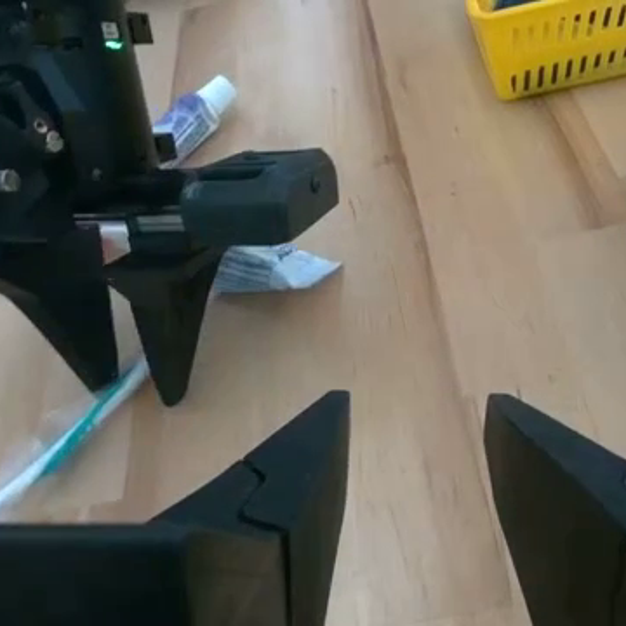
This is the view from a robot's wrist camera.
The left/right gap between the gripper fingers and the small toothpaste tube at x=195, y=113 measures 11 centimetres left.
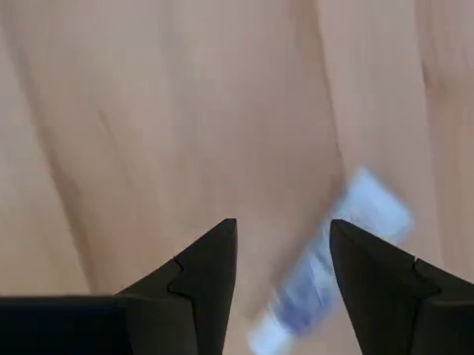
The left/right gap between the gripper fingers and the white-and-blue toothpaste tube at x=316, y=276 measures 2 centimetres right.
